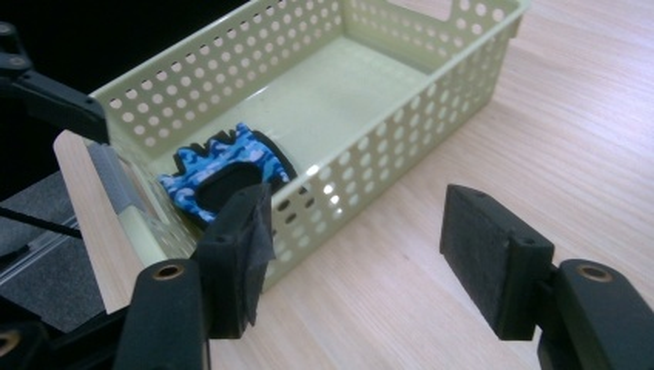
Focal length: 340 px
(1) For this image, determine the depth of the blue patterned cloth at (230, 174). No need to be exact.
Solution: 266 millimeters
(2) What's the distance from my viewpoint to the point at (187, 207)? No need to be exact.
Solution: 242 millimeters
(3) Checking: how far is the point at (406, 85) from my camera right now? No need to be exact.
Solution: 319 millimeters
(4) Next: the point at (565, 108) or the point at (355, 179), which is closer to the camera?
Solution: the point at (355, 179)
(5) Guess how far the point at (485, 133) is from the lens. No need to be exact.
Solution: 270 millimeters
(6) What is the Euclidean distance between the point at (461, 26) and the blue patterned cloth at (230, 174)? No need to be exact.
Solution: 225 millimeters
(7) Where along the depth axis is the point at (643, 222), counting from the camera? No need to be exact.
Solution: 207 millimeters
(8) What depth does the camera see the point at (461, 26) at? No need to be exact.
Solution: 275 millimeters
